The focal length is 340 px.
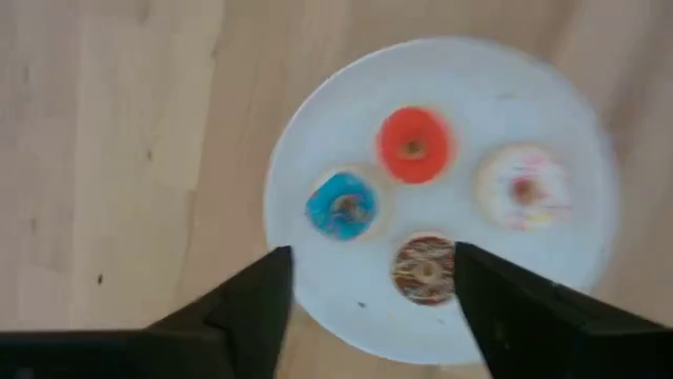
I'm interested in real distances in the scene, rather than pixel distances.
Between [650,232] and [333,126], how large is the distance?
198 mm

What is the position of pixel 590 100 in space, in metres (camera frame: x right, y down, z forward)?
(0.140, -0.052, 0.188)

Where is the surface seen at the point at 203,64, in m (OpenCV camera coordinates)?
(-0.082, -0.078, 0.206)

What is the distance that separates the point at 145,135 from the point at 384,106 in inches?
6.05

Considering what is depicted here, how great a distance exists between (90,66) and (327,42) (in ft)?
0.496

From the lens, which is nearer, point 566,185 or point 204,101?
point 566,185

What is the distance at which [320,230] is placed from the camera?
0.190m

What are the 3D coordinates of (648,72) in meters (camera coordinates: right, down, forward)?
(0.167, -0.065, 0.182)

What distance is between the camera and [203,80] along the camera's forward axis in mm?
208

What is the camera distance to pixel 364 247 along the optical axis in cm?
20.4

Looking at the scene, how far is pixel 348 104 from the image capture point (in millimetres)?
193

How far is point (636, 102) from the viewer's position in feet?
0.611

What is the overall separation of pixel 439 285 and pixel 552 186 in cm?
8.3

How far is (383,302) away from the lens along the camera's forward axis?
0.662 ft

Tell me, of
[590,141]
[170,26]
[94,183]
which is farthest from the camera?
[94,183]

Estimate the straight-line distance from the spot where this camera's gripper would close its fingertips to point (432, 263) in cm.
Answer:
9.8

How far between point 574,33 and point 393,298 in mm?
177

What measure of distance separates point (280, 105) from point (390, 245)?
0.107 m

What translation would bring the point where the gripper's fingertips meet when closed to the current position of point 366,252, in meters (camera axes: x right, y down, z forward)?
(0.006, 0.016, 0.093)

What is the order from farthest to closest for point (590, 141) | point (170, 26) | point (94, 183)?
point (94, 183) → point (170, 26) → point (590, 141)

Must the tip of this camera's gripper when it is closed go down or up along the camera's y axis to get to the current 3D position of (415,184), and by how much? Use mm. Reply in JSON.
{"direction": "up", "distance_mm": 24}

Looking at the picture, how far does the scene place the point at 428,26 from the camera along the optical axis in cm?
18.8

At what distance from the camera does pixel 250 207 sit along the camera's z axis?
8.71 inches

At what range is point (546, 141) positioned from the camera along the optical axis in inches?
7.38

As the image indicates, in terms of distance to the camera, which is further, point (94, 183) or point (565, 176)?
point (94, 183)

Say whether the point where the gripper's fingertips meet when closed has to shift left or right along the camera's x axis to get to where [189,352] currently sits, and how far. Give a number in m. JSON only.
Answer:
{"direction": "left", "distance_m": 0.031}
